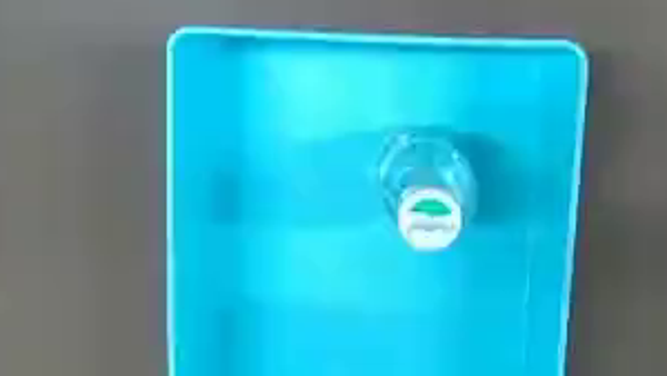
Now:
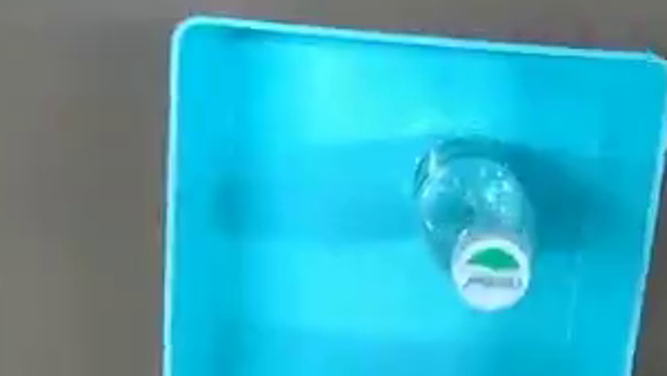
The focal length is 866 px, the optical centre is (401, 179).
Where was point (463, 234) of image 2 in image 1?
[408, 191]
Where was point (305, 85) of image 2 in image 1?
[284, 90]
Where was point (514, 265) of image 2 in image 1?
[447, 212]
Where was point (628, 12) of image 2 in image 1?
[555, 15]
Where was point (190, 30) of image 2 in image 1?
[181, 39]
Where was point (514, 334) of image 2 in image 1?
[472, 301]
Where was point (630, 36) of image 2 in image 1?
[558, 36]
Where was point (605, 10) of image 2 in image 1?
[536, 14]
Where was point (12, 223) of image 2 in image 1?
[36, 219]
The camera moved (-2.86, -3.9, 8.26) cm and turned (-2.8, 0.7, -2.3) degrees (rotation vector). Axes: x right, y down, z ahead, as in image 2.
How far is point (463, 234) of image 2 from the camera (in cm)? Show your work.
In image 1: (408, 191)
Lens distortion: small
Corrected for the turn = (408, 191) rotated by (2.8, -0.7, 2.3) degrees = (398, 149)
Shift in y = 149 - 234 = -85 px
Pixels from centre = 149 - 179 = -30 px
Depth = (focal length * move down - pixels from centre * move ahead) / shift = (866 * (-3.9) - (-30) * 8.26) / (-85) = (-3377.4 - (-247.8)) / (-85) = -3129.6 / (-85) = 36.8 cm
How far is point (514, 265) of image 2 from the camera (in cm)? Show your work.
In image 1: (447, 212)
Lens distortion: small
Corrected for the turn = (447, 212) rotated by (2.8, -0.7, 2.3) degrees = (436, 171)
Shift in y = 171 - 265 = -94 px
Pixels from centre = 171 - 179 = -8 px
Depth = (focal length * move down - pixels from centre * move ahead) / shift = (866 * (-3.9) - (-8) * 8.26) / (-94) = (-3377.4 - (-66.08)) / (-94) = -3311.32 / (-94) = 35.2 cm
